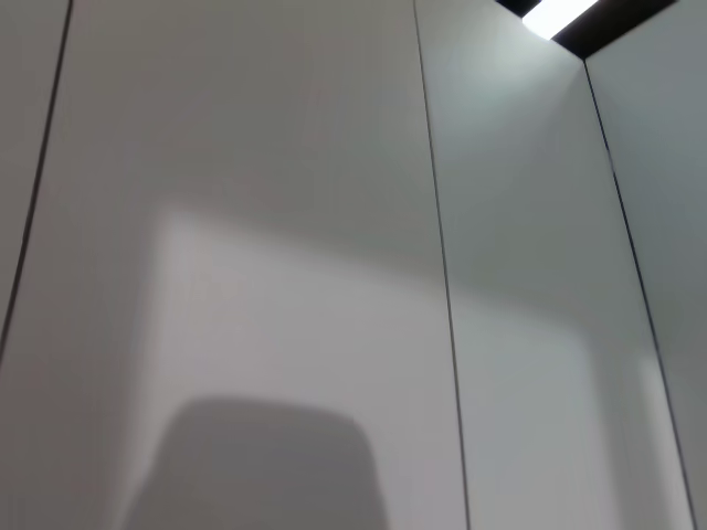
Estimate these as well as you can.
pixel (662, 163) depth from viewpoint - 0.874 m
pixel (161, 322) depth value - 0.423 m
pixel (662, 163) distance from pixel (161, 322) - 0.710 m
